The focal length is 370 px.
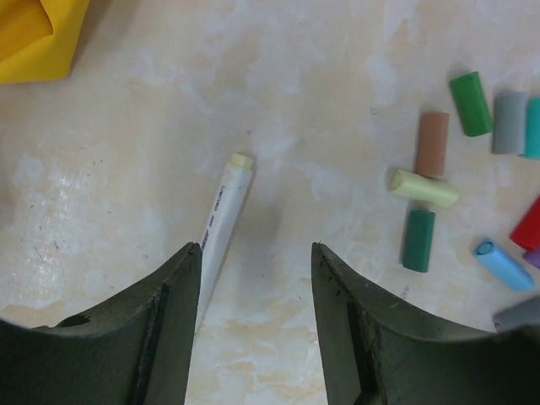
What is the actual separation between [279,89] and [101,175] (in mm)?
97

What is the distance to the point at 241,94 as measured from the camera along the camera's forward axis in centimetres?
17.6

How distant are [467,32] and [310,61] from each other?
0.080 m

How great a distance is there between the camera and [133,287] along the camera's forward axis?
0.302ft

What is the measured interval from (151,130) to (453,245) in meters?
0.166

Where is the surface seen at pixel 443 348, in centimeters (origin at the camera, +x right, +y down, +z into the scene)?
(2.1, 1.8, 4.5)

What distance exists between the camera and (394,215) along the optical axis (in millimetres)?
191

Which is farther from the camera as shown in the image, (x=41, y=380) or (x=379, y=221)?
(x=379, y=221)

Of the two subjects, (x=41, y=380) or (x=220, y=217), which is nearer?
(x=41, y=380)

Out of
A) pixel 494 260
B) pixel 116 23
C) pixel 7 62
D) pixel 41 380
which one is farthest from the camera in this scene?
pixel 494 260

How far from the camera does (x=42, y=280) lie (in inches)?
6.97

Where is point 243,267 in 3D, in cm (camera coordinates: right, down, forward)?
(-1.4, 3.3, 18.7)

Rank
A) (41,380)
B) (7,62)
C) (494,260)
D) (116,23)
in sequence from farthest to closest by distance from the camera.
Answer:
(494,260) > (116,23) > (7,62) > (41,380)

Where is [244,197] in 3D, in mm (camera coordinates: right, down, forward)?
(-13, -2, 183)

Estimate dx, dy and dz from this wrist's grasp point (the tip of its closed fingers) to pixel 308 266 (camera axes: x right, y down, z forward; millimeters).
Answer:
(26, 14, 41)

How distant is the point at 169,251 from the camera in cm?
18.2

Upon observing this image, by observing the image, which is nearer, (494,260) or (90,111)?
(90,111)

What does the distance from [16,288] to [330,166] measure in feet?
0.557

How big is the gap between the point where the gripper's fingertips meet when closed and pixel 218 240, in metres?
0.035

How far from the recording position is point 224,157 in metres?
0.179

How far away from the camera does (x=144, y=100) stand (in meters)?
0.172

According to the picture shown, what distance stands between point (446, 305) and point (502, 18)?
150mm

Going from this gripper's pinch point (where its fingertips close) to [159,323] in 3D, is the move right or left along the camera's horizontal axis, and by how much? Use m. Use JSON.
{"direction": "left", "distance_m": 0.019}

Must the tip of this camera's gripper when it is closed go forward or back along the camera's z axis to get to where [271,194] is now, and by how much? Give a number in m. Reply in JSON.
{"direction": "forward", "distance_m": 0.035}

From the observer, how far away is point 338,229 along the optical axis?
18.9 centimetres

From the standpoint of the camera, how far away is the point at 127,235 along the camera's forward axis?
17.9cm

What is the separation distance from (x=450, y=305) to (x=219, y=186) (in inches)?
5.51
